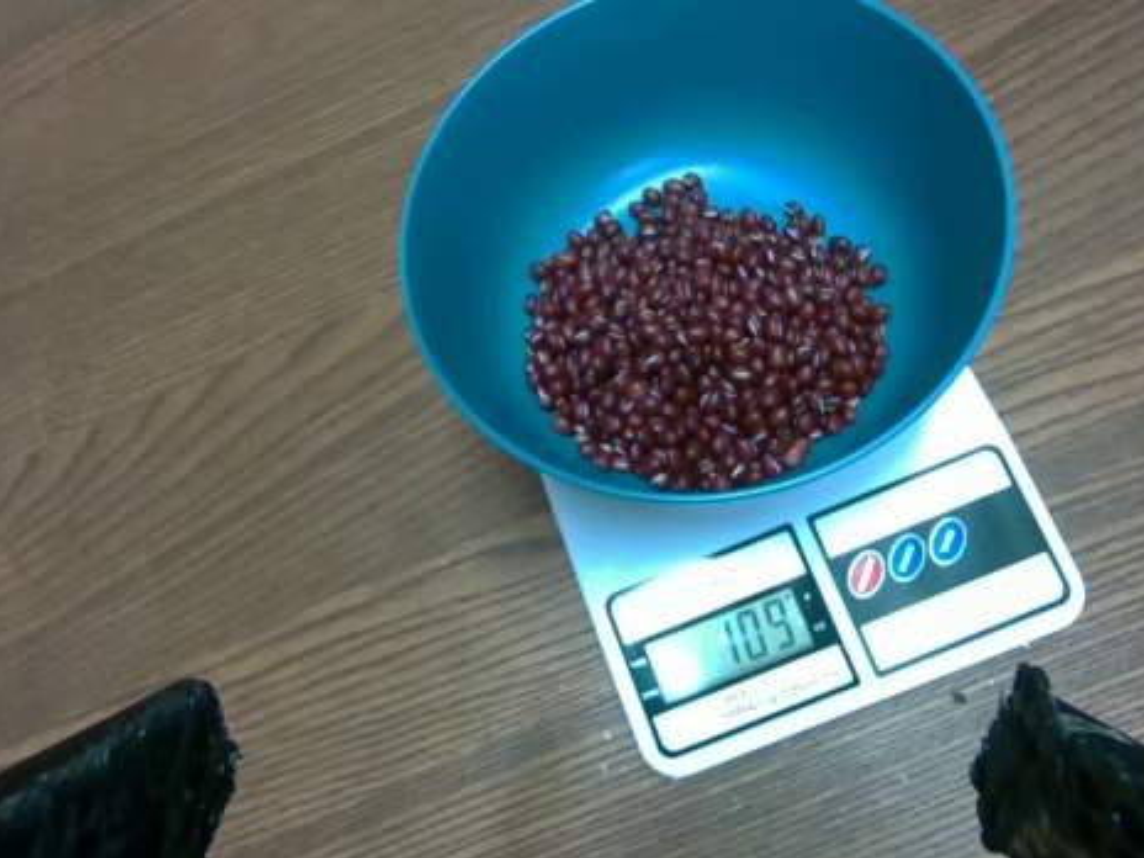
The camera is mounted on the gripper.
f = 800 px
will need to grip the beans @ x=708, y=321, how wide is it

About 0.118 m

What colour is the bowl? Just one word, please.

Blue

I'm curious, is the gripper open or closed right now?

The gripper is open.

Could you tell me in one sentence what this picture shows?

A blue bowl of small dark red beans sits on a white digital scale on a wooden surface, with two dark gripper fingers at the lower corners.

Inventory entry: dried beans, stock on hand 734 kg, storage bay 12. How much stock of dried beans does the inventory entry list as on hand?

The entry lists 734 kg of dried beans on hand.

